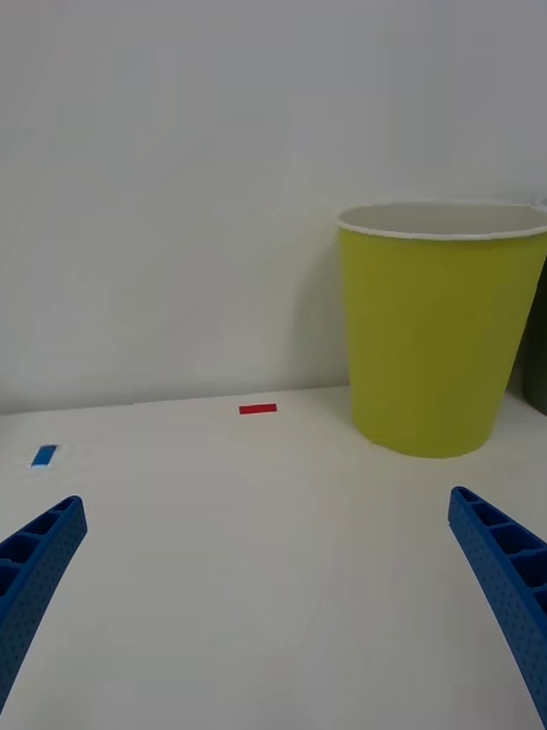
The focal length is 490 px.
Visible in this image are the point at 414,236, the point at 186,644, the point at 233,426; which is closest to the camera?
the point at 186,644

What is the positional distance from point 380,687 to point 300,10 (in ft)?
1.855

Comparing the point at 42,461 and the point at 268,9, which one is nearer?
the point at 268,9

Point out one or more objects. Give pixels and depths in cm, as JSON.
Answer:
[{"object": "light green bin", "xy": [443, 327], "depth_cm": 42.0}]

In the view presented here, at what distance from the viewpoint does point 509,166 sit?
0.550 m

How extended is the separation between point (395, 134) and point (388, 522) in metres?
0.398

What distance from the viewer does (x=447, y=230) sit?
550 millimetres

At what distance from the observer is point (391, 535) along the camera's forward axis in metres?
0.405

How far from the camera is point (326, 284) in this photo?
0.589 metres

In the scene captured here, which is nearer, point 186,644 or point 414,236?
point 186,644

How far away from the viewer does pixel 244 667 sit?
30.4cm

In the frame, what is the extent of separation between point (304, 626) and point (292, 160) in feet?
1.452

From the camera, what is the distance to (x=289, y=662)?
12.05 inches

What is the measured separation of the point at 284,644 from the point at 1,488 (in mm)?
330

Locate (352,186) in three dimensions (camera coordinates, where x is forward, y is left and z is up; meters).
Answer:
(0.542, -0.088, 0.198)

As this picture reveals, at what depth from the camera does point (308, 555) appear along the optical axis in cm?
38.9

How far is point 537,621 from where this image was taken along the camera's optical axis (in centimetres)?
9.0

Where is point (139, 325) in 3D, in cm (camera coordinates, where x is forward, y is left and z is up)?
(59.0, 16.2, 4.7)
